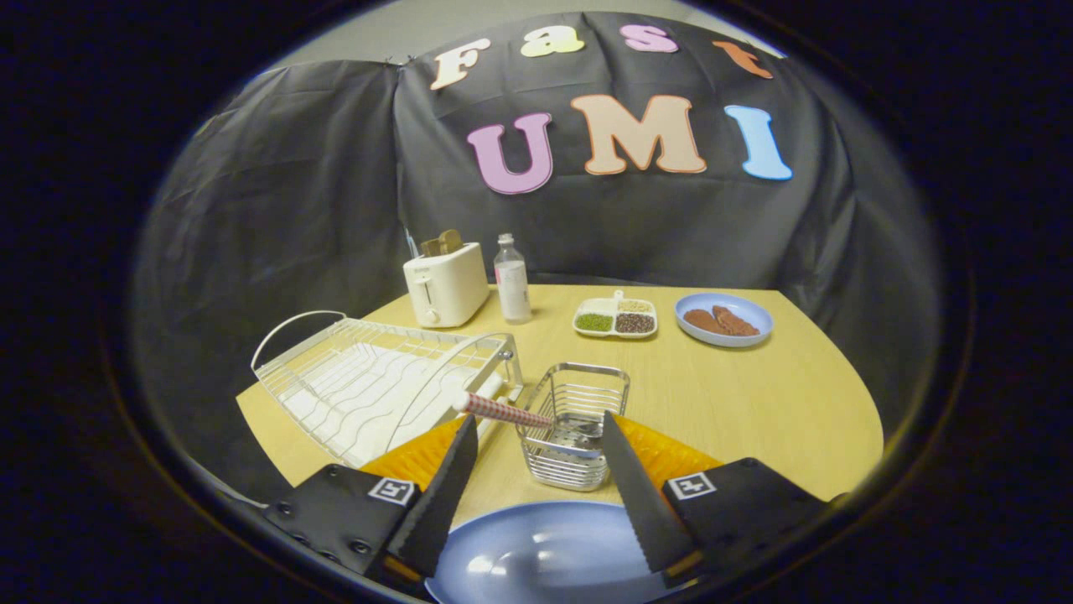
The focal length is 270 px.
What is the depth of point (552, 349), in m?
0.471
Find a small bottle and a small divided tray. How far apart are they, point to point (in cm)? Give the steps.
Small bottle: at (508, 262), depth ≈ 52.1 cm
Small divided tray: at (616, 311), depth ≈ 53.8 cm
Offset across the image ≈ 24.0 cm
Depth offset = 53.8 - 52.1 = 1.7 cm
Total distance = √(offset across the image² + depth offset²) = √(24.0² + 1.7²) = 24.1 cm
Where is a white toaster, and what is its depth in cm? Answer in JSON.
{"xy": [448, 288], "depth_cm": 54.1}
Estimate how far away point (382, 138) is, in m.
0.747
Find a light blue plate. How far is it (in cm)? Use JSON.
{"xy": [747, 309], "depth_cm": 46.5}
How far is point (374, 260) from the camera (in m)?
0.857
